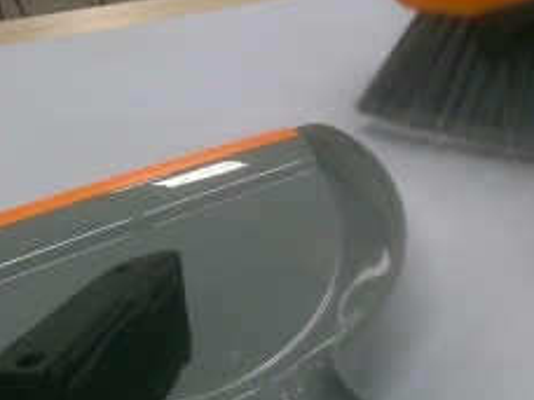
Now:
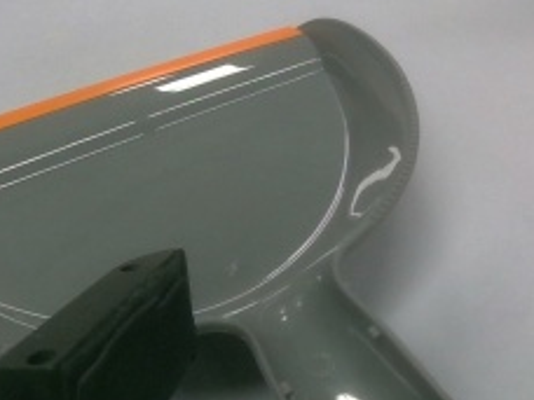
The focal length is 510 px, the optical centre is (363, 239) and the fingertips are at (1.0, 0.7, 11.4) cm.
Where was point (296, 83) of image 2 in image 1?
[292, 180]
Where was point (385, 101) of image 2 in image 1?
[374, 199]
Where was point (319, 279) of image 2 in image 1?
[319, 366]
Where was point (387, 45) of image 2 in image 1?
[373, 149]
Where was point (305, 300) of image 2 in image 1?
[306, 386]
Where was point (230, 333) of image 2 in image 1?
out of view
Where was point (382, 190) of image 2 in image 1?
[374, 288]
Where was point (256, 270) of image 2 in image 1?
[257, 356]
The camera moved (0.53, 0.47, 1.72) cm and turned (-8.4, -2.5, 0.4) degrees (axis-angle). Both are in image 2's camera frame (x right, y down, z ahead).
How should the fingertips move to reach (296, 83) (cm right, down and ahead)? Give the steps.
Match in image 1: (292, 180)
Lens distortion: small, but the shift is too small to rely on once the turn is undone
Depth ≈ 21.9 cm
Right of the camera = (x - centre x) * depth / focal length = (296 - 363) * 21.9 / 510 = -2.9 cm
Down from the camera = (y - centre y) * depth / focal length = (83 - 239) * 21.9 / 510 = -6.7 cm
Offset = (right, down, depth) - fingertips = (-2.9, -6.7, 21.9) - (1.0, 0.7, 11.4) = (-3.9, -7.4, 10.5) cm
Between the fingers? no
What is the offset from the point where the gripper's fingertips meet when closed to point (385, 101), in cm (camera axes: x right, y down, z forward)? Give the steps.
Match in image 1: (374, 199)
Lens distortion: small
Corrected for the turn = (374, 199) rotated by (8.4, 2.5, -0.4) degrees = (396, 122)
Shift in y = 122 - 101 = 21 px
Pixels from centre = 122 - 239 = -117 px
Depth = (focal length * move down - pixels from centre * move ahead) / shift = (510 * 0.47 - (-117) * 1.72) / 21 = (239.7 - (-201.24)) / 21 = 440.94 / 21 = 21.0 cm
Right of the camera = (x - centre x) * depth / focal length = (385 - 363) * 21.0 / 510 = 0.9 cm
Down from the camera = (y - centre y) * depth / focal length = (101 - 239) * 21.0 / 510 = -5.7 cm
Offset = (right, down, depth) - fingertips = (0.9, -5.7, 21.0) - (1.0, 0.7, 11.4) = (-0.1, -6.4, 9.6) cm
Between the fingers? no
